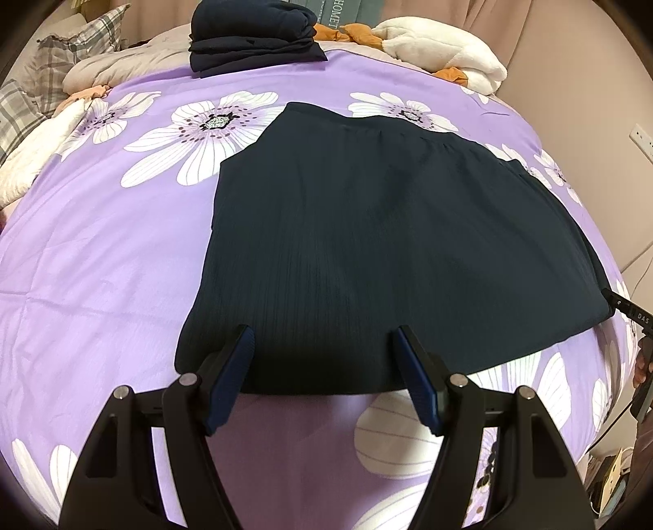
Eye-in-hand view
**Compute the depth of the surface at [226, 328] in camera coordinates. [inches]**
4.7

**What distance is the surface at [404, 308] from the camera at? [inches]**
5.5

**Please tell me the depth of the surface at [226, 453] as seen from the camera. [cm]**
9.2

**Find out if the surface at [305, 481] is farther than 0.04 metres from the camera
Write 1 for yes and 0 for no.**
1

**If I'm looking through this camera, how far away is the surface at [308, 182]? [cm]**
18.3

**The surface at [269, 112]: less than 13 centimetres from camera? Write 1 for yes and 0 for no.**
0

